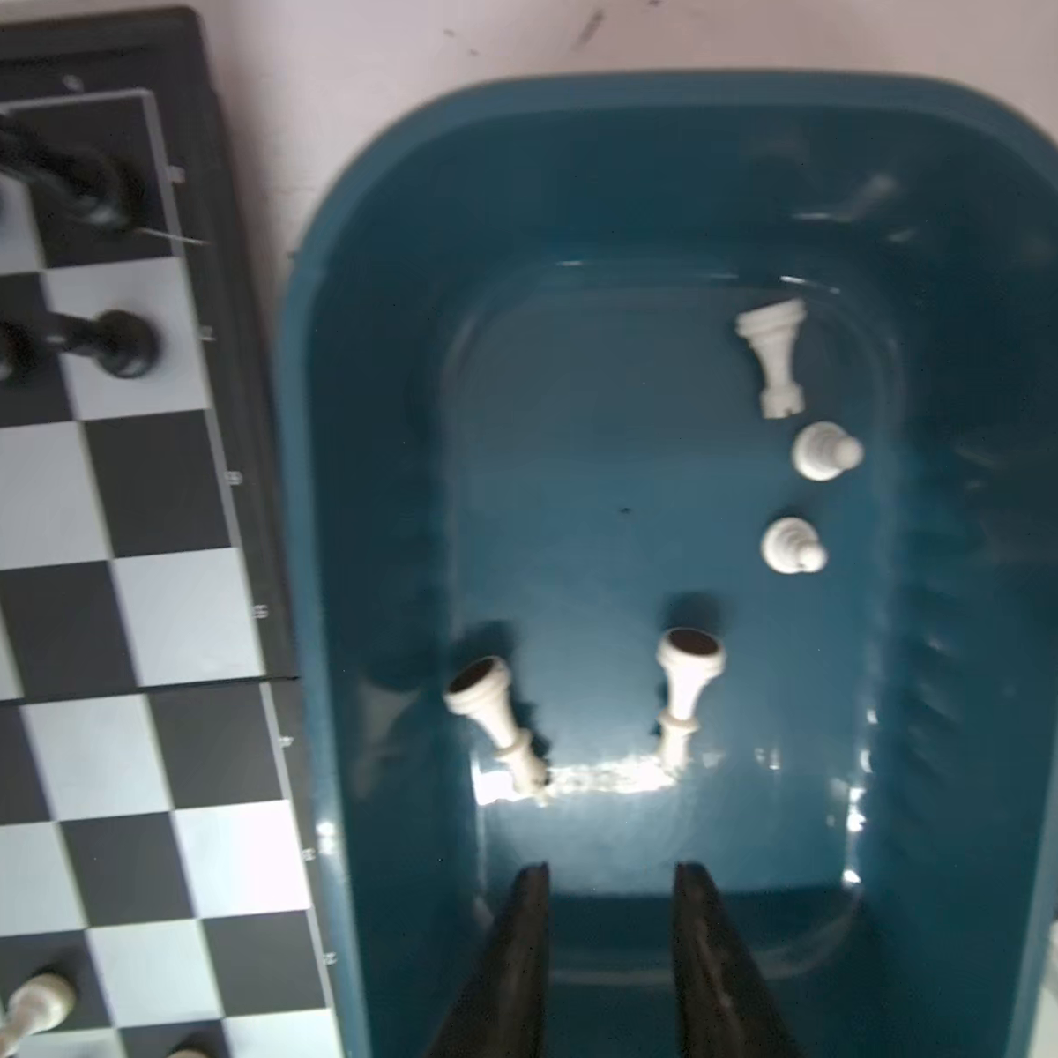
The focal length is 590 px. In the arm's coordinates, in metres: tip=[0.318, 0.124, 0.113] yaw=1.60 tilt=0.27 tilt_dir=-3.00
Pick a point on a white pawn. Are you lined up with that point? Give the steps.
White pawn: at (829, 453)
Spot straight below the gripper: (611, 663)
Gap right in the picture: about 0.061 m
Gap up in the picture: about 0.063 m
Picture right, in the arm's axes = (cos(yaw), sin(yaw)) = (cos(1.60), sin(1.60)) = (-0.029, 1.000)
Picture up, in the arm's axes = (-sin(yaw), cos(yaw)) = (-1.000, -0.029)
Move = gap right * picture right + gap up * picture up = 0.061 * (-0.029, 1.000) + 0.063 * (-1.000, -0.029) = (-0.065, 0.059) m
Target = tip + move = (0.318, 0.124) + (-0.065, 0.059) = (0.253, 0.183) m
Length of the move = sqrt((-0.065)^2 + 0.059^2) = 0.088 m
Lined up (within 0.02 m)? 0.088 >= 0.02, so no
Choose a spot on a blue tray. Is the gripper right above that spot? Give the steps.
Blue tray: at (540, 479)
Spot straight below the gripper: (611, 663)
Gap right in the picture: about -0.021 m
Gap up in the picture: about 0.056 m
Picture right, in the arm's axes = (cos(yaw), sin(yaw)) = (cos(1.60), sin(1.60)) = (-0.029, 1.000)
Picture up, in the arm's axes = (-sin(yaw), cos(yaw)) = (-1.000, -0.029)
Move = gap right * picture right + gap up * picture up = -0.021 * (-0.029, 1.000) + 0.056 * (-1.000, -0.029) = (-0.055, -0.023) m
Target = tip + move = (0.318, 0.124) + (-0.055, -0.023) = (0.263, 0.101) m
Length of the move = sqrt((-0.055)^2 + (-0.023)^2) = 0.060 m
Lined up (within 0.02 m)? 0.060 >= 0.02, so no
